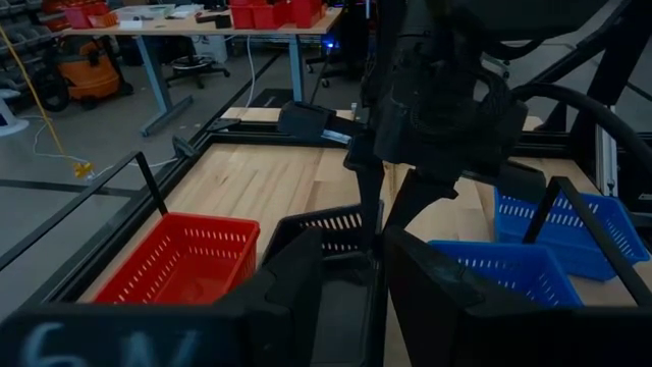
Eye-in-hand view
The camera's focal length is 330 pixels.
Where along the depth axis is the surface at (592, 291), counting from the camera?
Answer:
39.4 centimetres.
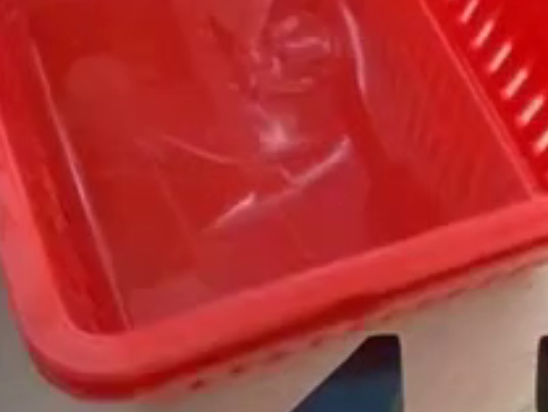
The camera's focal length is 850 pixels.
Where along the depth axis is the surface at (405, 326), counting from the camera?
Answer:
16.6 centimetres.
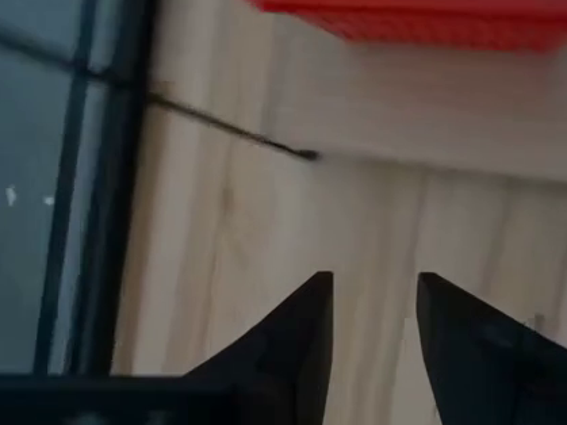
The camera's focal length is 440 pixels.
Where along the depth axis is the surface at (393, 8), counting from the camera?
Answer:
12.8 centimetres.
